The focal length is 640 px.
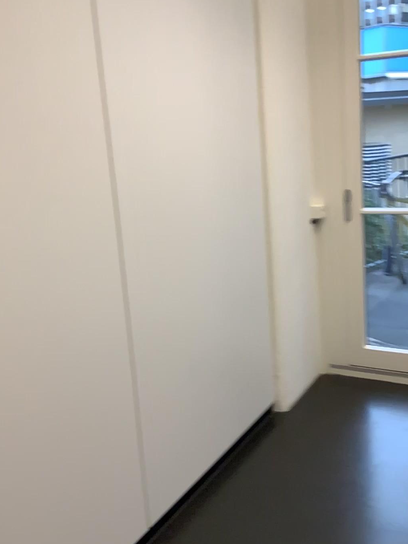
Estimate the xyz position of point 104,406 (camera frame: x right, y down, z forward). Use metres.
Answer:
(-0.32, 0.43, 2.09)

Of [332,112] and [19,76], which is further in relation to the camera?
[332,112]

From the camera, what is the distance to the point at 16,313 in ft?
5.67

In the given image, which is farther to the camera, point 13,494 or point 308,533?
point 308,533

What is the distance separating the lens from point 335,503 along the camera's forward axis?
8.10 ft

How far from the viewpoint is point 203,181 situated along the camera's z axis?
2560 millimetres

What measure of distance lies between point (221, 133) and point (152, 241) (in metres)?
0.67

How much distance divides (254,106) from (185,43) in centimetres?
60

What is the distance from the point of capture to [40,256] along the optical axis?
1792 mm

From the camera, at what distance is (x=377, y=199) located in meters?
3.49

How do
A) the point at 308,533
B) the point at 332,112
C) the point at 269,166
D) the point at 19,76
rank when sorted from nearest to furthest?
the point at 19,76, the point at 308,533, the point at 269,166, the point at 332,112

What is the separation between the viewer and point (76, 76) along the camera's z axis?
190cm

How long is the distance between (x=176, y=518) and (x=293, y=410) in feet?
3.36

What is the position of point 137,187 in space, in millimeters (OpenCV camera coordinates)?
(-226, -286, 2186)

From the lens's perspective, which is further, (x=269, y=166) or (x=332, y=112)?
(x=332, y=112)

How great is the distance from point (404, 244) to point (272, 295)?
0.92 m

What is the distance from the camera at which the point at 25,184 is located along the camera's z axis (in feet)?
5.68

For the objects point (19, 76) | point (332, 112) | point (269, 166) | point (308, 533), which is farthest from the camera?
point (332, 112)

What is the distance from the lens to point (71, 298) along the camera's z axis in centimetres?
191

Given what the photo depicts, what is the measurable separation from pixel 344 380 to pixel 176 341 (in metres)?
1.48

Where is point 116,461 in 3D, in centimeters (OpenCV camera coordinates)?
(-29, 63, 218)

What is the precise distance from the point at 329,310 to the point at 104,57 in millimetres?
2076

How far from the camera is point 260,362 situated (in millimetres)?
3134
